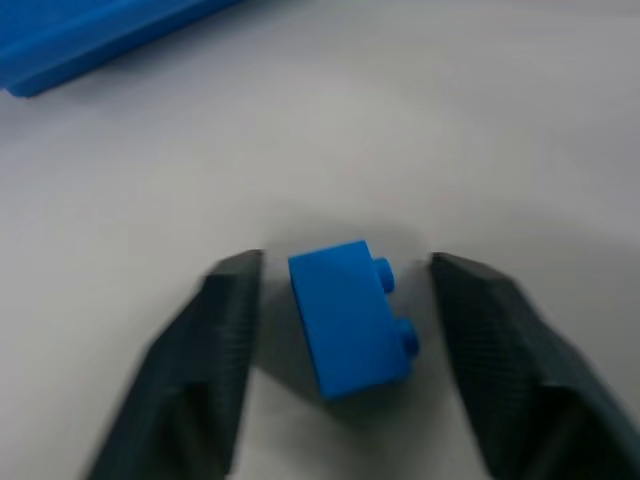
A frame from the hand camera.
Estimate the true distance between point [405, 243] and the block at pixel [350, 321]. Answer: Approximately 2.9 centimetres.
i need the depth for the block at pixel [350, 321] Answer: Approximately 8.6 centimetres.
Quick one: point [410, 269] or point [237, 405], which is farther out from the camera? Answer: Point [410, 269].
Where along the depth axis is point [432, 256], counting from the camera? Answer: Approximately 9.5 centimetres.
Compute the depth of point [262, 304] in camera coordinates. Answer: Approximately 9.7 centimetres.
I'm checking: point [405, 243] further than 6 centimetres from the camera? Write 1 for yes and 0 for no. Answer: 1
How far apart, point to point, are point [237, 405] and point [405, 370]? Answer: Approximately 3.4 centimetres.
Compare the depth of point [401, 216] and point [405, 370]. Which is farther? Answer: Point [401, 216].
